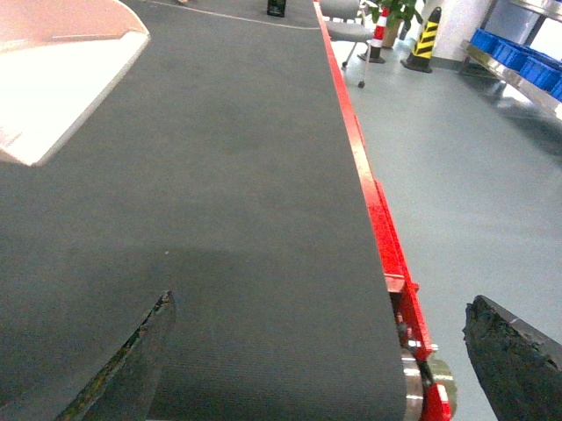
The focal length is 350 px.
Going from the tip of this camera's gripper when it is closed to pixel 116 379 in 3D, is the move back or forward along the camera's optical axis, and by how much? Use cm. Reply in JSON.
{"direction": "back", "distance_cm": 3.0}

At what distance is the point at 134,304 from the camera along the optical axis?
0.377 m

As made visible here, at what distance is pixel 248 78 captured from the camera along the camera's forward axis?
0.905m

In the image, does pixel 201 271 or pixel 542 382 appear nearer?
pixel 542 382

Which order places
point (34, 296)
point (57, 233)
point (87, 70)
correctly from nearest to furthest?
point (87, 70) → point (34, 296) → point (57, 233)

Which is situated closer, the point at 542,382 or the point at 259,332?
the point at 542,382

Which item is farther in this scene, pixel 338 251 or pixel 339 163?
pixel 339 163

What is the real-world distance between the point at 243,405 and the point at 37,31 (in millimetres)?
392

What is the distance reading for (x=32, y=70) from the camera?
0.287 meters

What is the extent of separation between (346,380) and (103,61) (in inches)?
14.69

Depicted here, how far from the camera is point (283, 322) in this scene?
1.267ft

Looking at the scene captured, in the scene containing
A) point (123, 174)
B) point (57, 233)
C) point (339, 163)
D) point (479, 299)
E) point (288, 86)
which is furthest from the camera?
point (288, 86)

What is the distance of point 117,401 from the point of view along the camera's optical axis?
0.239 feet

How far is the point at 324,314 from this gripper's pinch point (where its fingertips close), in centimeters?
31.5

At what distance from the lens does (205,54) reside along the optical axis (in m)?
0.983

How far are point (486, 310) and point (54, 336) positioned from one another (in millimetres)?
384

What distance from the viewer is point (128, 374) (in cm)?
7.6

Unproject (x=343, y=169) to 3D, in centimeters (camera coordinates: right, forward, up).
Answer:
(10.7, 64.7, 8.7)

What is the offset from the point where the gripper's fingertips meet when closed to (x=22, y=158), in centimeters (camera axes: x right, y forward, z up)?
(-15.6, 9.6, 5.6)

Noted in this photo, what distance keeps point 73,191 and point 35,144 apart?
0.319 metres

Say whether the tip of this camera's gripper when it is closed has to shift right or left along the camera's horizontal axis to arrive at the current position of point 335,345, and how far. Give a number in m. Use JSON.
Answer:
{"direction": "right", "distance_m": 0.044}

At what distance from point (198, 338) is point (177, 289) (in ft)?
0.215

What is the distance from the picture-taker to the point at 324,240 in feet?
1.616

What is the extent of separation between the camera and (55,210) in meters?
0.461

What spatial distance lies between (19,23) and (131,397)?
1.224 ft

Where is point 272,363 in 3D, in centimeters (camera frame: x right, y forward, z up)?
(-1.3, 35.2, -14.7)

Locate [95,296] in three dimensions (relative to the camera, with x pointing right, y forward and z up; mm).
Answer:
(-204, 378, -86)
